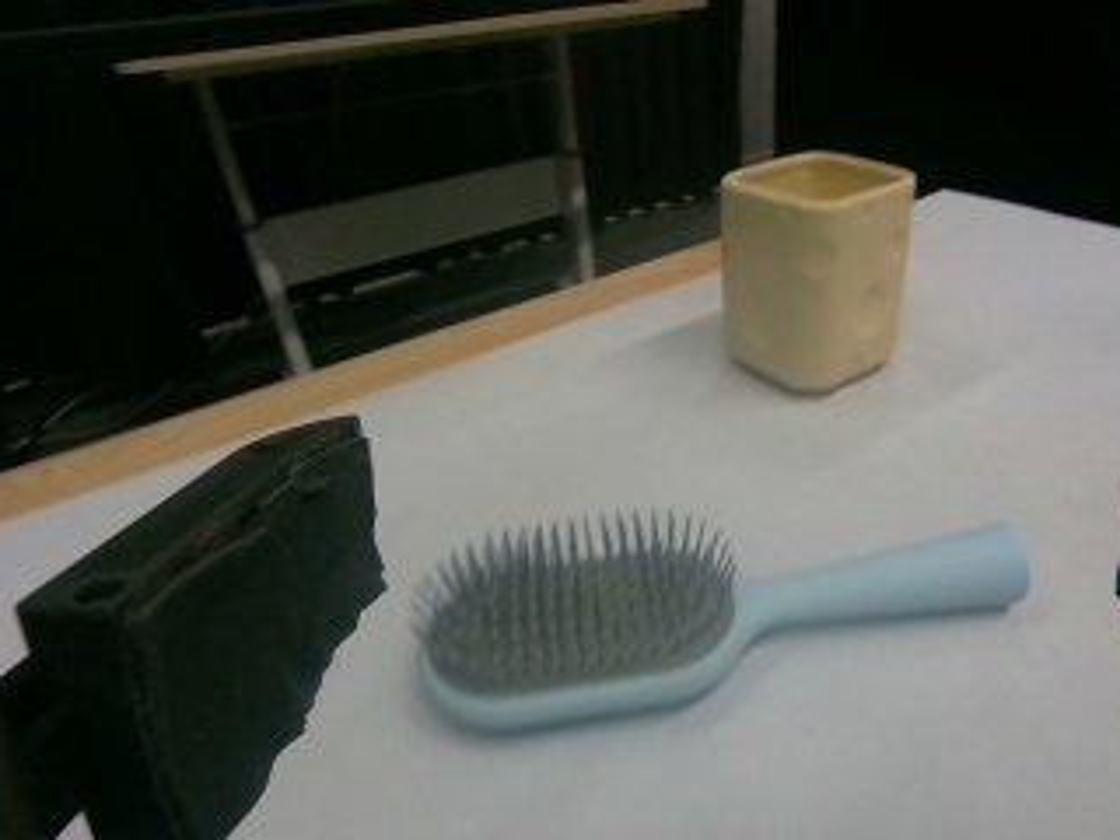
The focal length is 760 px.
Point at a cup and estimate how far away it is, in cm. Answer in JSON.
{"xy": [810, 267], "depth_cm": 38.4}
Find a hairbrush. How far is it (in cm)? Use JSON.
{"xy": [635, 614], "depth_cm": 26.4}
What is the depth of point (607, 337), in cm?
51.1
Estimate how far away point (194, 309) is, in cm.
154.6
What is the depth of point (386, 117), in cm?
184.0
